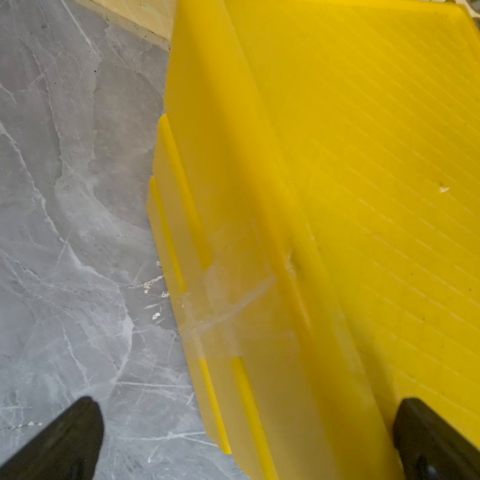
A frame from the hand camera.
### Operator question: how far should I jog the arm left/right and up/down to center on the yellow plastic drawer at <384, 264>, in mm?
right by 52 mm / up by 29 mm

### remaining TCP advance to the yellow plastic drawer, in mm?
~36 mm

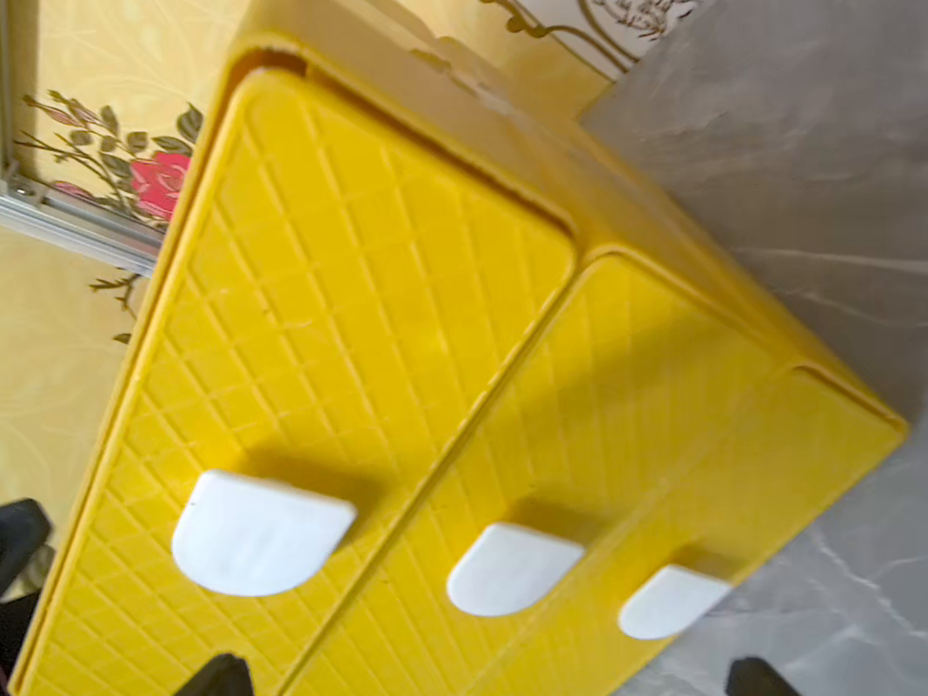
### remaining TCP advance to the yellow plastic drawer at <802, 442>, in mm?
~84 mm

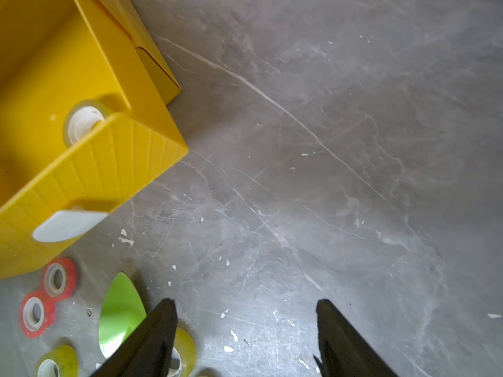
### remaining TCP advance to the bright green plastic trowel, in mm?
~97 mm

